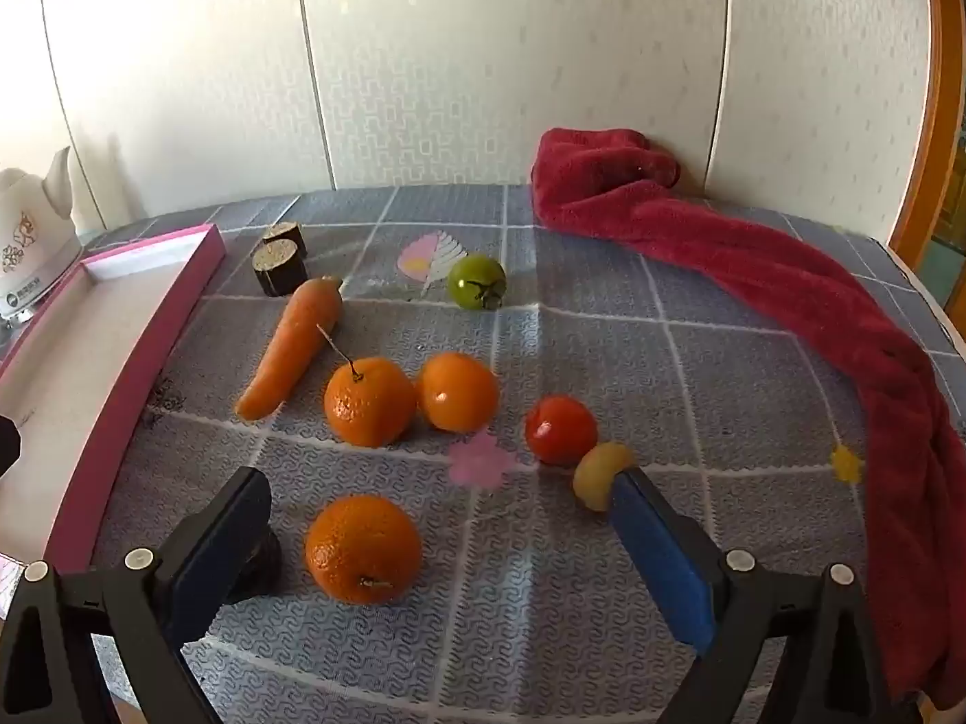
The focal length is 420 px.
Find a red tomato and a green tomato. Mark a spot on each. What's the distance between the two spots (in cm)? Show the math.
Red tomato: at (559, 429), depth ≈ 16.0 cm
Green tomato: at (476, 280), depth ≈ 22.9 cm
Gap across the image ≈ 7.4 cm
Depth gap = 22.9 − 16.0 = 6.9 cm
Straight-line distance = √(gap across the image² + depth gap²) = √(7.4² + 6.9²) = 10.1 cm
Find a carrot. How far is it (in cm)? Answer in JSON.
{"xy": [316, 302], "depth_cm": 22.6}
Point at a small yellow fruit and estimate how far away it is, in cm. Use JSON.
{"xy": [594, 475], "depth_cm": 14.4}
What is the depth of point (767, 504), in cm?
14.0
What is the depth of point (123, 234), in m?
0.41
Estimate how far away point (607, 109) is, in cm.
32.3
